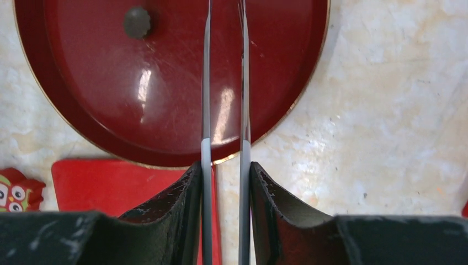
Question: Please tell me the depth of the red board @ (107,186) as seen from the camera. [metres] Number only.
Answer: 0.282

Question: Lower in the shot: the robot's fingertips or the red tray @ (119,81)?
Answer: the robot's fingertips

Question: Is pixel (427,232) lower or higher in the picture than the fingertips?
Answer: lower

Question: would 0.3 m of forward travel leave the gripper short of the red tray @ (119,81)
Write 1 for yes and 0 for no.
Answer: 0

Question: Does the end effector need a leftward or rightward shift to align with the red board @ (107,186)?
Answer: left

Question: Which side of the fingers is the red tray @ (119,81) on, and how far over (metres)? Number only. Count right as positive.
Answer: -0.122

